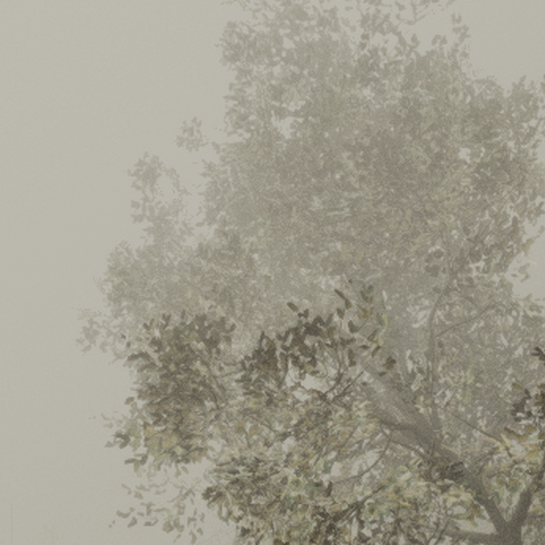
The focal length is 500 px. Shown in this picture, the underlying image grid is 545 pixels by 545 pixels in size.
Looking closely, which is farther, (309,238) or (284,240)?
(284,240)

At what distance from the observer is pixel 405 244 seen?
9.72 metres

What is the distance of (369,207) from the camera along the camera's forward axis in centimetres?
913

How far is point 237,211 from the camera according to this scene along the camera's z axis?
11.3 meters

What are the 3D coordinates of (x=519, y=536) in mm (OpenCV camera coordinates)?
(4497, 4783, 8323)

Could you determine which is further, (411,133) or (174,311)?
(174,311)

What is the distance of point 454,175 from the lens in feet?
27.6

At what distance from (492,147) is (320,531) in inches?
255

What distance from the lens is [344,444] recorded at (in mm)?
7438

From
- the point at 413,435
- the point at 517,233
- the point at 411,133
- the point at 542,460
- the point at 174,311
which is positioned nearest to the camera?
the point at 542,460

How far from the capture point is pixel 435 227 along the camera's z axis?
27.4ft

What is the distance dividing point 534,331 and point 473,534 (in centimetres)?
619

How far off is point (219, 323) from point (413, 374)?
350 cm

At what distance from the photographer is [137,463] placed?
5.29m

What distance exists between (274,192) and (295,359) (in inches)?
208

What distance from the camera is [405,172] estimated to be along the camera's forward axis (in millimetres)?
8781

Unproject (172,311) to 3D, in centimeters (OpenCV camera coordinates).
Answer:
(-203, 85, 1056)

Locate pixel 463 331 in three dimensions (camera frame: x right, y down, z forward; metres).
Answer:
(4.95, 1.54, 12.59)

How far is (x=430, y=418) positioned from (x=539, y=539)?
545cm

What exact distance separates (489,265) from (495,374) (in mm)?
4552

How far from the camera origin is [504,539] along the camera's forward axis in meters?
8.46

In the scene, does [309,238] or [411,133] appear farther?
[309,238]

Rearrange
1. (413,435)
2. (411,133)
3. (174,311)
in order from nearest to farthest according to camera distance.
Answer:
1. (411,133)
2. (413,435)
3. (174,311)
